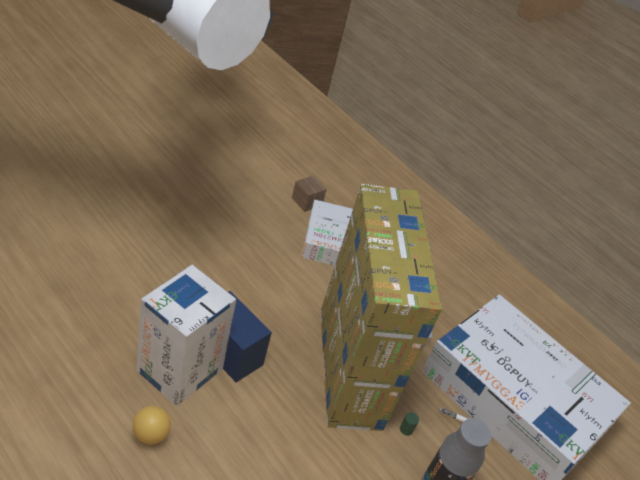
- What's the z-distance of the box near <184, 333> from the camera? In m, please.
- ~0.745 metres
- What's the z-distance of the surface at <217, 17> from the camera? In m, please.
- ~0.638 metres
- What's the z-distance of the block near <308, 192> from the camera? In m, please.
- ~1.063 metres
